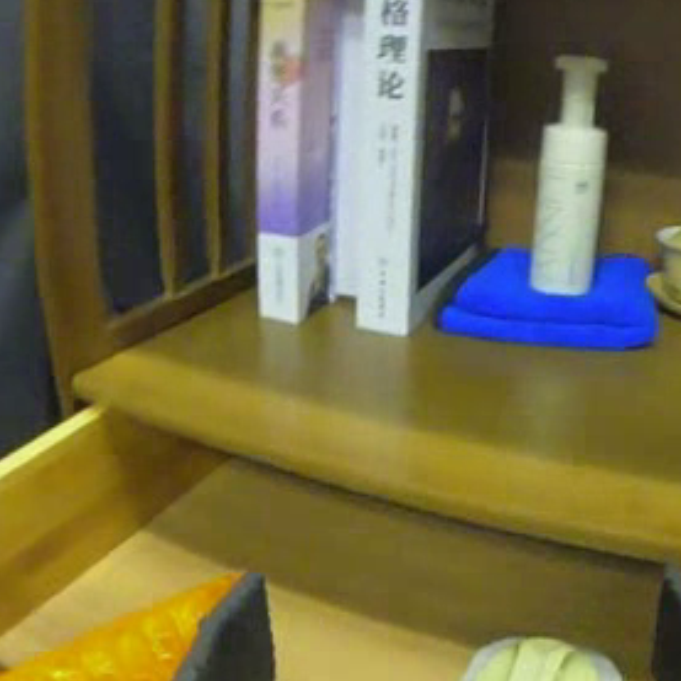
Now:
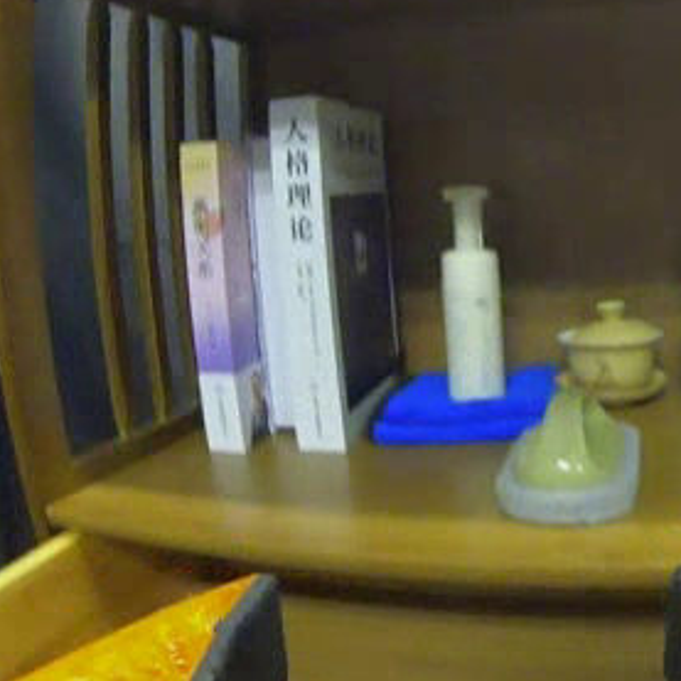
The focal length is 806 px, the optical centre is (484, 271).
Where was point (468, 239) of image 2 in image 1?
[576, 114]
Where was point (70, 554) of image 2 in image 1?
[93, 432]
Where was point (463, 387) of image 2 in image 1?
[545, 277]
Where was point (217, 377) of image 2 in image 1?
[277, 238]
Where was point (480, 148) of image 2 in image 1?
[604, 16]
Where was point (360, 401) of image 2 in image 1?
[431, 280]
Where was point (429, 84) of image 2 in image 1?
out of view
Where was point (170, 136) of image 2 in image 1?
out of view
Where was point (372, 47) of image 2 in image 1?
out of view
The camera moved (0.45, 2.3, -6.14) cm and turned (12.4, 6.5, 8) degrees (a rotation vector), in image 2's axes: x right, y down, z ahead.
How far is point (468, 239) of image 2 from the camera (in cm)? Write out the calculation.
Same point in image 1: (576, 114)
Lens distortion: too large to triangulate
Depth by eye ~ 60.9 cm
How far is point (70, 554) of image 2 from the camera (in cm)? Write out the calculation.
Same point in image 1: (93, 432)
Lens distortion: too large to triangulate
Depth by eye ~ 39.0 cm
